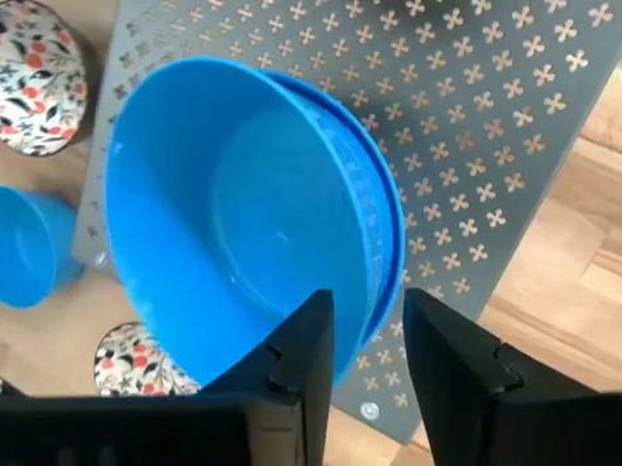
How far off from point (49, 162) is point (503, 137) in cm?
43.3

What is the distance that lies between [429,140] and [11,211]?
439mm

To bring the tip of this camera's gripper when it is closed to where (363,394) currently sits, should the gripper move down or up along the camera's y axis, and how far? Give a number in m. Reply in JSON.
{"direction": "down", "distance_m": 0.060}

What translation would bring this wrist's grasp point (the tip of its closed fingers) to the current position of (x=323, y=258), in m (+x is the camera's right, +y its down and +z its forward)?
(-0.010, -0.009, 0.066)

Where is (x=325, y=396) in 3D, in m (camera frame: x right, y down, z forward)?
(0.003, 0.033, 0.084)

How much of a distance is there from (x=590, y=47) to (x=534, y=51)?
1.8 centimetres

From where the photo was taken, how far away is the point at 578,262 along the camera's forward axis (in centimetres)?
28.1

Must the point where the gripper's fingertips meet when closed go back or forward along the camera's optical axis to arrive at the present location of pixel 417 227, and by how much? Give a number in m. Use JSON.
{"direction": "forward", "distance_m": 0.072}

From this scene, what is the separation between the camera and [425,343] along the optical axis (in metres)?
0.083

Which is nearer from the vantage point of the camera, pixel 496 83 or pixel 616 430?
pixel 616 430

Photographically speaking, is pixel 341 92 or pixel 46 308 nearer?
pixel 341 92

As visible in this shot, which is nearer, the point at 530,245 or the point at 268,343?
the point at 268,343

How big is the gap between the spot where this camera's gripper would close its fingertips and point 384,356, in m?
0.100

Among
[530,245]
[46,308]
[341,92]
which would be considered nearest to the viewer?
[341,92]

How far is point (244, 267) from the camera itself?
0.634 feet

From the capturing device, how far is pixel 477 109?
16.4 centimetres

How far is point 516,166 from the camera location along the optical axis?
0.163m

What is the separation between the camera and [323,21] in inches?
7.06

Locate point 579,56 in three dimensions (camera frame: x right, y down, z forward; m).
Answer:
(0.098, -0.065, 0.148)

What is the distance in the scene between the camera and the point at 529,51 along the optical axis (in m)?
0.154

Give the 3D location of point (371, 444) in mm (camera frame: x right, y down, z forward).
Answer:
(53, 185, 364)

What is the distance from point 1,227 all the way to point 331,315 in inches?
18.75

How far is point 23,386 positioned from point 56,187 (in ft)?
0.865

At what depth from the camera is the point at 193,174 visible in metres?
0.180

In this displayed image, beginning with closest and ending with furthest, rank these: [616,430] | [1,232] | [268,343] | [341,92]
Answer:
[616,430] → [268,343] → [341,92] → [1,232]

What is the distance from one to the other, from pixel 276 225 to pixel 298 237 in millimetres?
11

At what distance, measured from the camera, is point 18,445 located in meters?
0.037
